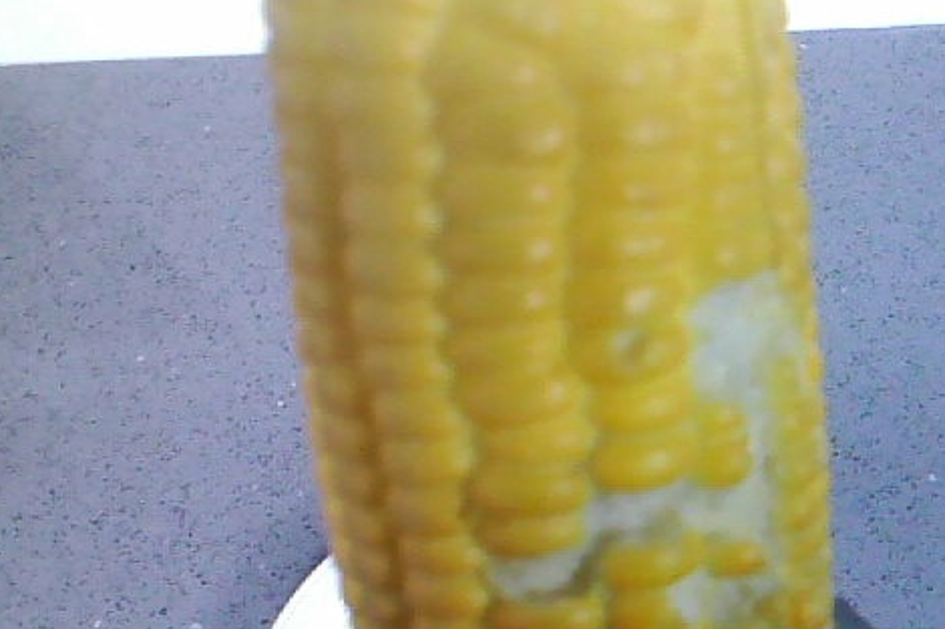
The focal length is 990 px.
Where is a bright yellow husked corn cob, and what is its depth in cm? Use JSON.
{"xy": [545, 212], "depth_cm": 7.5}
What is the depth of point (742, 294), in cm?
8.3
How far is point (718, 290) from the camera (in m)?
0.081
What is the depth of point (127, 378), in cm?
45.7
